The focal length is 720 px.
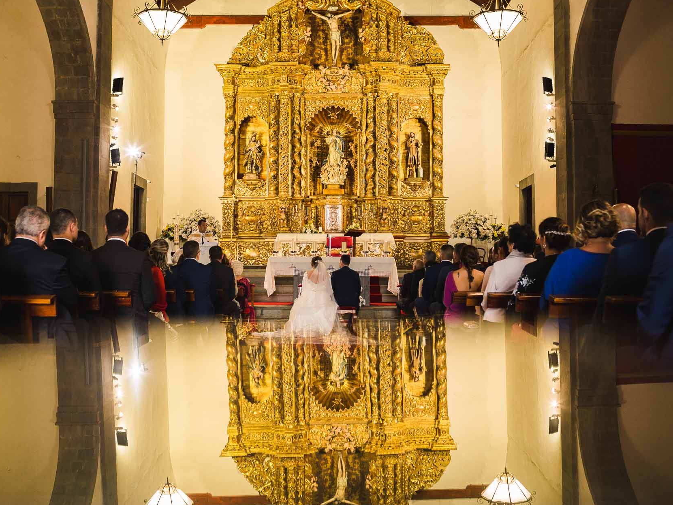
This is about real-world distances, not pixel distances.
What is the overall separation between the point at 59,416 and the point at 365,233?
14190 mm

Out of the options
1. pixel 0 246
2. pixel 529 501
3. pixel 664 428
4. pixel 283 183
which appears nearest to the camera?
pixel 529 501

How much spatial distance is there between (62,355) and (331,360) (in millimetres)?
1351

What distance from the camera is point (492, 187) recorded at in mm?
17953

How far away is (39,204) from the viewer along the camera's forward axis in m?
11.6

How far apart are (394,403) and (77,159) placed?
9731 millimetres

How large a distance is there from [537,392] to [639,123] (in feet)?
34.7

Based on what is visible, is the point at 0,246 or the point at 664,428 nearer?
the point at 664,428

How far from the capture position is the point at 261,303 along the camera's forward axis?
44.0ft

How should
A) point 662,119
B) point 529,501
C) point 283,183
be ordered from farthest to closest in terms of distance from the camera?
point 283,183
point 662,119
point 529,501

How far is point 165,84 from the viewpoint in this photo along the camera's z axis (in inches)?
700

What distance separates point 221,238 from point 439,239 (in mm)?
5129

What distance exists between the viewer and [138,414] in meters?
2.22

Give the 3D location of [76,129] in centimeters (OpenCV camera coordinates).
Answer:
(-405, -192, 1109)

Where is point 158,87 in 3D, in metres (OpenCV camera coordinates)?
(-4.22, -3.90, 16.88)

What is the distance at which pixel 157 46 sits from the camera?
16631 mm

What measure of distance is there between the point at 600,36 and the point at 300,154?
778 cm

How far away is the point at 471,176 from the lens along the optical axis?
59.3 feet

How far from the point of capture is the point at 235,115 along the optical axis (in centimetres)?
1708

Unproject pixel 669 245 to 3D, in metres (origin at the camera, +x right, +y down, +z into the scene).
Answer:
(1.55, -0.03, 3.35)

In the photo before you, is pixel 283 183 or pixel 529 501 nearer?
pixel 529 501

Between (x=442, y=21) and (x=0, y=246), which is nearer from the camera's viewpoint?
(x=0, y=246)

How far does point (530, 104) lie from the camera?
14705 mm
